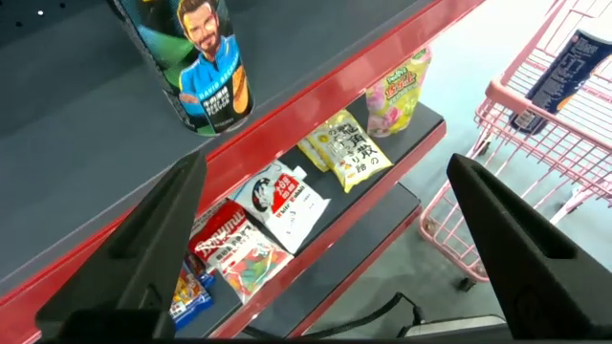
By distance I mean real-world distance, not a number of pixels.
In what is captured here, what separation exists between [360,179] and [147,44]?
53.8 centimetres

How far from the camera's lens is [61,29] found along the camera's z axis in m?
0.361

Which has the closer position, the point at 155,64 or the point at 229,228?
the point at 155,64

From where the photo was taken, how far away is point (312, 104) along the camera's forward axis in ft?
0.943

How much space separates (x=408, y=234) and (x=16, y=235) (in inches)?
41.51

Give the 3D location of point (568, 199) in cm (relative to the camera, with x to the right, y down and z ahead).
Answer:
(97.1, 6.6, 114.7)

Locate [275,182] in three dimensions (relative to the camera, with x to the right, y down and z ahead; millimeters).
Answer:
(-60, 3, 646)

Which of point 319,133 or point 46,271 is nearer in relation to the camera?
point 46,271

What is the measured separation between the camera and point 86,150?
261mm

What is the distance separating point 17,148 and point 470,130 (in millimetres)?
1411

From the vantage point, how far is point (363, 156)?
2.280ft

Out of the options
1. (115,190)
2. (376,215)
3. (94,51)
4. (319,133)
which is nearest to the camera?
(115,190)

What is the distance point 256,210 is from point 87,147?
0.380m

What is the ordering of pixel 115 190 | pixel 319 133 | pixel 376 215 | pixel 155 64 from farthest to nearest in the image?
pixel 376 215 > pixel 319 133 > pixel 115 190 > pixel 155 64

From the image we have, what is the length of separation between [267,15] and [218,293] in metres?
0.473

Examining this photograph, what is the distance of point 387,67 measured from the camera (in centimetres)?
32.6

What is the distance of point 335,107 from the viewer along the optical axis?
305 millimetres

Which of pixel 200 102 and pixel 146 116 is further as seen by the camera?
pixel 146 116

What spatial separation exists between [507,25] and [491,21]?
8.2 cm

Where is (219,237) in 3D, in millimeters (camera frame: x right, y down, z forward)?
(-162, 107, 595)

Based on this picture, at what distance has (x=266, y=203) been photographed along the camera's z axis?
62.7 cm

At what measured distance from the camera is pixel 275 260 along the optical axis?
0.603 metres

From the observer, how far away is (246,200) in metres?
0.626
